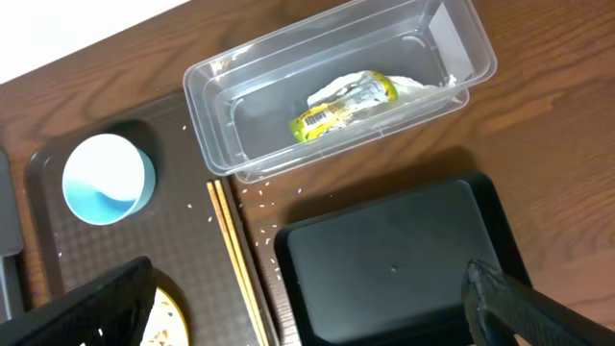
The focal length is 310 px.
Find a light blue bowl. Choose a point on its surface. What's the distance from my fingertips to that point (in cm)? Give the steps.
Where the fingertips would meet: pixel (303, 285), depth ≈ 9.5 cm
Light blue bowl: pixel (110, 174), depth ≈ 44.9 cm
Ahead = object depth - fingertip depth = 44.9 - 9.5 = 35.4 cm
Right of the fingertips ≈ -28.2 cm
Down from the fingertips ≈ -3.0 cm
Total distance = sqrt(ahead^2 + right^2 + down^2) = sqrt(35.4^2 + (-28.2)^2 + (-3.0)^2) = 45.4 cm
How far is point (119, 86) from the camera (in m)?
0.473
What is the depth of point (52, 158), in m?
0.472
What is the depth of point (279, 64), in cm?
41.5
